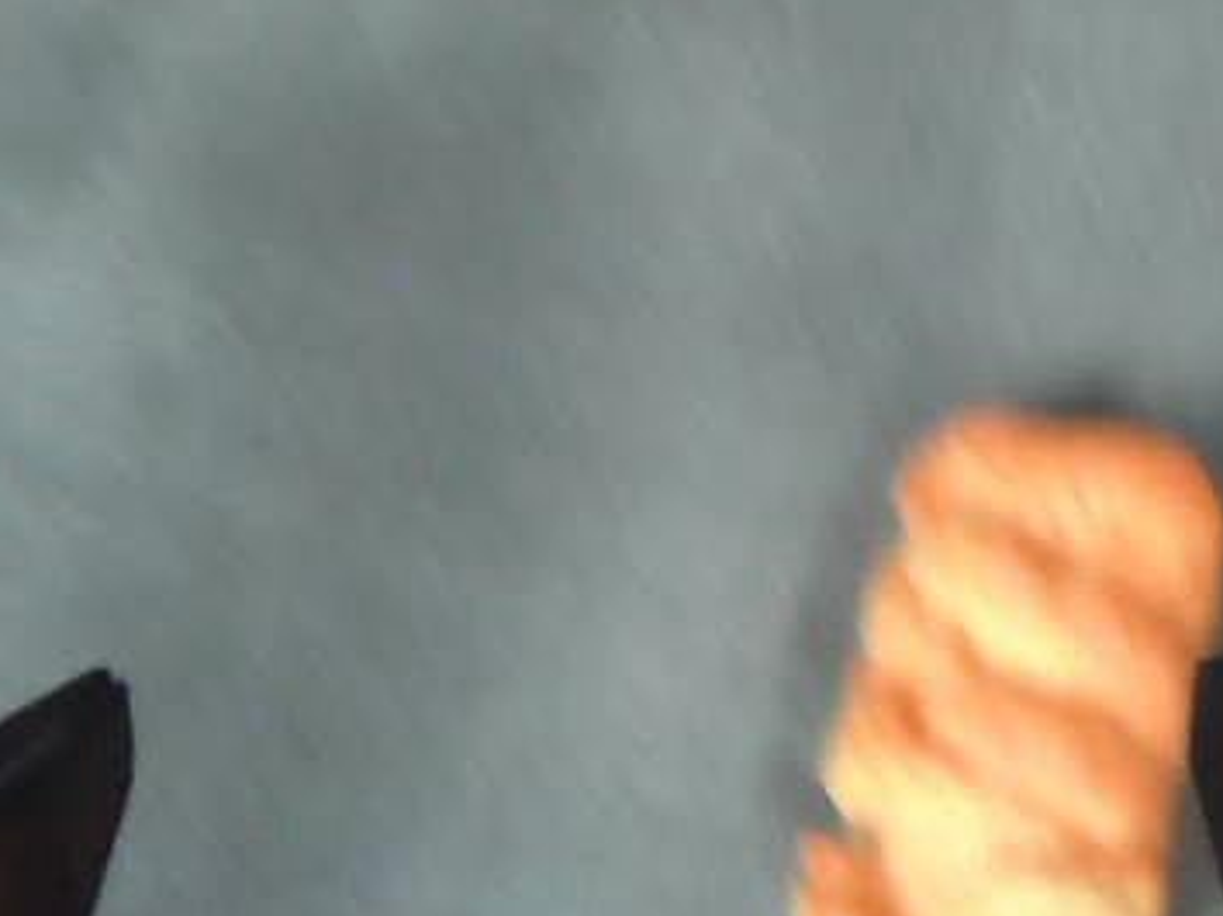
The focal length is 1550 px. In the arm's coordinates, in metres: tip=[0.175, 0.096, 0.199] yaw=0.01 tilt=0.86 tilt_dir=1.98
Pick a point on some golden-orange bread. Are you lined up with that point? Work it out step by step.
Golden-orange bread: pixel (1020, 737)
Spot straight below the gripper: (1039, 860)
Error right in the image ≈ -0.001 m
Error up in the image ≈ 0.019 m
Image right, in the arm's axes = (cos(yaw), sin(yaw)) = (cos(0.01), sin(0.01)) = (1.000, 0.010)
Image up, in the arm's axes = (-sin(yaw), cos(yaw)) = (-0.010, 1.000)
Move = error right * image right + error up * image up = -0.001 * (1.000, 0.010) + 0.019 * (-0.010, 1.000) = (-0.001, 0.019) m
Goal = tip + move = (0.175, 0.096) + (-0.001, 0.019) = (0.174, 0.115) m
Distance to move = sqrt((-0.001)^2 + 0.019^2) = 0.019 m
Lined up (within 0.02 m)? 0.019 < 0.02, so yes
